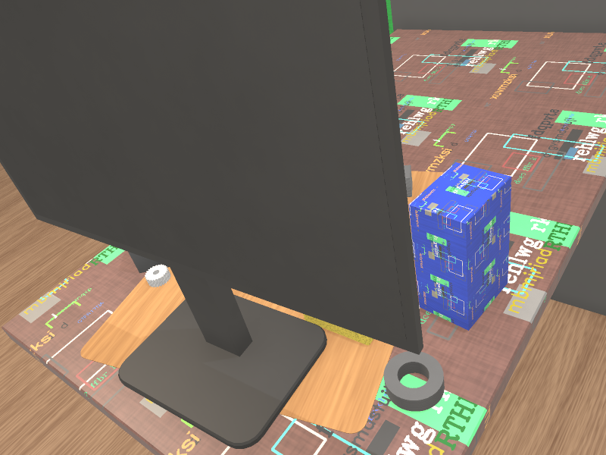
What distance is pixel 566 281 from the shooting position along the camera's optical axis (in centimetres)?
157.2

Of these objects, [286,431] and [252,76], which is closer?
[252,76]

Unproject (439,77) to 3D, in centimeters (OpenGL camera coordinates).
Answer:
(29.3, 32.1, -111.8)

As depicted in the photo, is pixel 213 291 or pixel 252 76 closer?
pixel 252 76

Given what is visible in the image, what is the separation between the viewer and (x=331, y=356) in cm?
59.4

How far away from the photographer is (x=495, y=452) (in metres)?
1.31

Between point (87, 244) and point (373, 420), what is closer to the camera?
point (373, 420)

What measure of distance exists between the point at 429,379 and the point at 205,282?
24.8 centimetres

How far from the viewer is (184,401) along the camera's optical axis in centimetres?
57.6

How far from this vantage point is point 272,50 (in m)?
0.29

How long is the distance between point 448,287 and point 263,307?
234mm

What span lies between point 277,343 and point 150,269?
0.864ft

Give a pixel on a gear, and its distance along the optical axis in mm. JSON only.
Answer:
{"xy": [157, 275], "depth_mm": 757}

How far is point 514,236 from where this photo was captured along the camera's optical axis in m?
0.69

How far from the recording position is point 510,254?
2.174 feet

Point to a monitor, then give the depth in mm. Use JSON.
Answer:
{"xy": [222, 180], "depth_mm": 392}

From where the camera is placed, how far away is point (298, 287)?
42.5 centimetres

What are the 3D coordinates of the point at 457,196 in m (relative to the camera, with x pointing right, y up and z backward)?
(0.157, 0.032, -0.527)

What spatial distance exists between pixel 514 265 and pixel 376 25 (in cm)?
48.3
